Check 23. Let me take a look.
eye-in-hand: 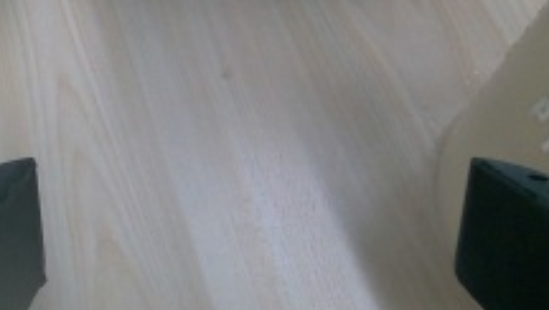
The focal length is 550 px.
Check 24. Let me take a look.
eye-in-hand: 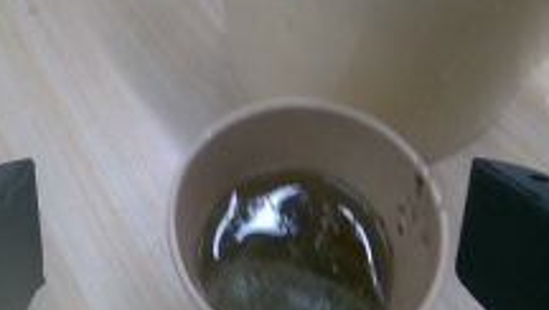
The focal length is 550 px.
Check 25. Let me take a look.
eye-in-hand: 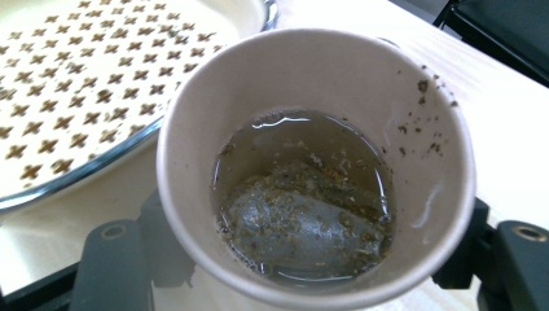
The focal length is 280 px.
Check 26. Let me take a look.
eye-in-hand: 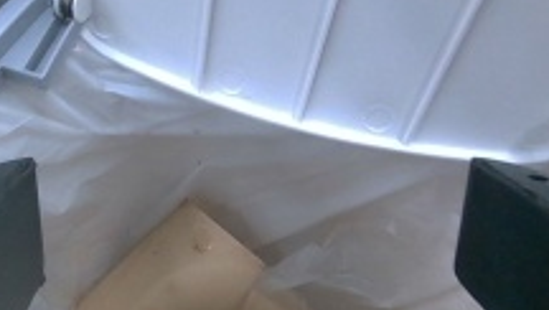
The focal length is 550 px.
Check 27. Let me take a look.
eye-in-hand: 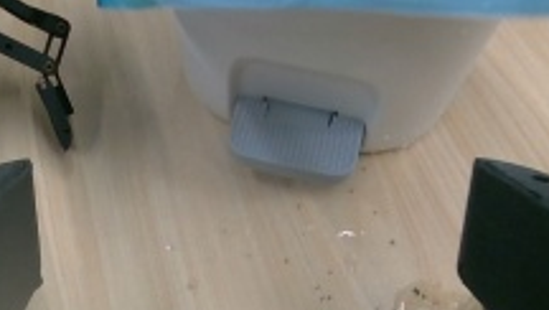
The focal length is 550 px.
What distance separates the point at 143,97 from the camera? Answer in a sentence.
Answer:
The camera sees the point at 143,97 at a depth of 33.7 centimeters.
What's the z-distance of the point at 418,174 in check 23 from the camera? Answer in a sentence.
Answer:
The distance between the lens and the point at 418,174 in check 23 is 26.6 centimeters.
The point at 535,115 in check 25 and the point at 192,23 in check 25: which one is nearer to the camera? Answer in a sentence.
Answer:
From the camera's viewpoint, the closer of the point at 535,115 in check 25 and the point at 192,23 in check 25 is the point at 192,23 in check 25.
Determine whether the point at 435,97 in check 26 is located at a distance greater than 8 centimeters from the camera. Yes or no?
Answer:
Yes.
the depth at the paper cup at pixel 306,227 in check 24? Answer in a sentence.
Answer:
The paper cup at pixel 306,227 in check 24 appears at a camera distance of 18.3 centimeters.
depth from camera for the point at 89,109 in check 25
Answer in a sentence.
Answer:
Measured from the camera, the point at 89,109 in check 25 is 11.8 centimeters away.
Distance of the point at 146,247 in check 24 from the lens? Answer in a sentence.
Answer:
The point at 146,247 in check 24 sits 22.6 centimeters from the camera.
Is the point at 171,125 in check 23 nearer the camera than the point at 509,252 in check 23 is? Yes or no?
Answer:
No.
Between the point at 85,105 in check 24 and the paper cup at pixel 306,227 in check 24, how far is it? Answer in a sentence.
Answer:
The direct distance between the paper cup at pixel 306,227 in check 24 and the point at 85,105 in check 24 works out to 13.4 centimeters.
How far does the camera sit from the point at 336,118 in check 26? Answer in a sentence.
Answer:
The camera depth at the point at 336,118 in check 26 is 17.5 centimeters.
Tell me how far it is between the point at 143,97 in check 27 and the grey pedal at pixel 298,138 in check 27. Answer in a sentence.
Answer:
The vector from the point at 143,97 in check 27 to the grey pedal at pixel 298,138 in check 27 has a length of 10.6 centimeters.
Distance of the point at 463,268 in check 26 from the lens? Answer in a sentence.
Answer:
The photo places the point at 463,268 in check 26 at a depth of 10.3 centimeters.
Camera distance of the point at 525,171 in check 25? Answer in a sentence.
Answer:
From the lens, the point at 525,171 in check 25 is about 22.6 centimeters away.
